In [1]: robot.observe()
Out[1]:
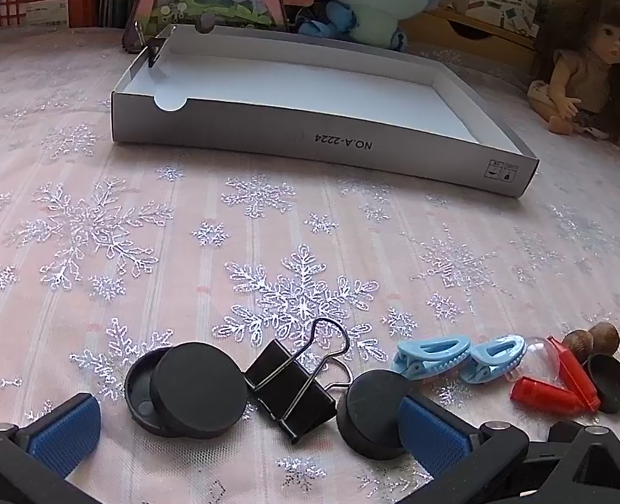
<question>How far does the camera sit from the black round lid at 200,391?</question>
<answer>Approximately 14.0 centimeters.</answer>
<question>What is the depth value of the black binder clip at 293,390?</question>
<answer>Approximately 15.0 centimeters.</answer>
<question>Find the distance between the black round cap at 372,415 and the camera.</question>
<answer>Approximately 15.1 centimeters.</answer>
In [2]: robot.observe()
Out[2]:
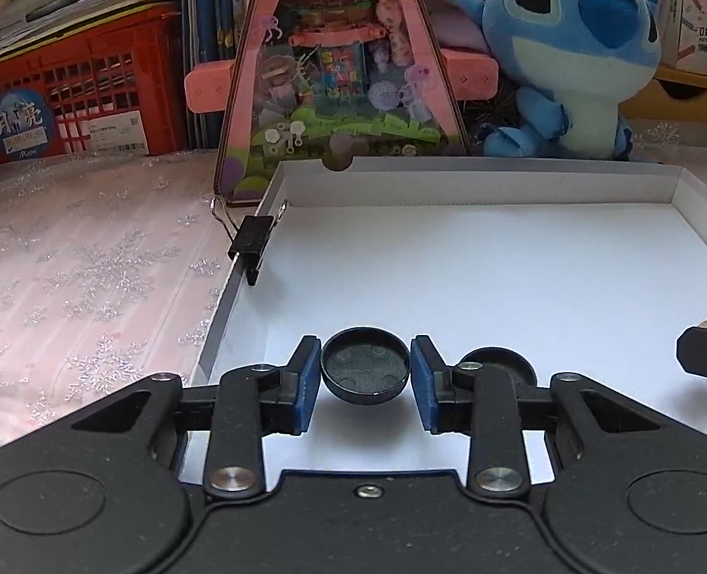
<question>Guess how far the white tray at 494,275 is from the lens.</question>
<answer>Approximately 23.7 centimeters.</answer>
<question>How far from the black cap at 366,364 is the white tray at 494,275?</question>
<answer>Approximately 10.6 centimeters.</answer>
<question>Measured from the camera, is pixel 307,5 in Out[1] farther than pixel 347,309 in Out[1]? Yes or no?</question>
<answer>Yes.</answer>
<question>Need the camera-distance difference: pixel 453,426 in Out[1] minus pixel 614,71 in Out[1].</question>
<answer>Approximately -40.8 centimeters.</answer>
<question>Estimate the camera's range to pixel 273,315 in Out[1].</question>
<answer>Approximately 19.2 centimeters.</answer>
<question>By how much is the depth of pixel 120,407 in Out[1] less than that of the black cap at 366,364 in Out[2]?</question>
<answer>2.2 centimeters.</answer>
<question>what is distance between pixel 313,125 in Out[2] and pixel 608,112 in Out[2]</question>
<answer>Approximately 21.5 centimeters.</answer>
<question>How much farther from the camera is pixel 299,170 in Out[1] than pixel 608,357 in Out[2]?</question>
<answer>9.8 centimeters.</answer>
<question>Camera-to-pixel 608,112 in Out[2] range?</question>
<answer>Approximately 27.5 centimeters.</answer>
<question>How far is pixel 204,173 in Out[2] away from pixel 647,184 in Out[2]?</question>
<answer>Approximately 34.3 centimeters.</answer>
